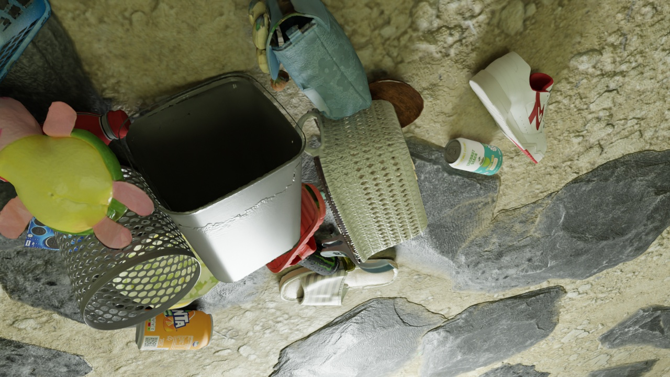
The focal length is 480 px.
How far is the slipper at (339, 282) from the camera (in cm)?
105.2
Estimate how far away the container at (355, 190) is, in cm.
73.3
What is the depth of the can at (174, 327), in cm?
98.8
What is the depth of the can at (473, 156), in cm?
86.7
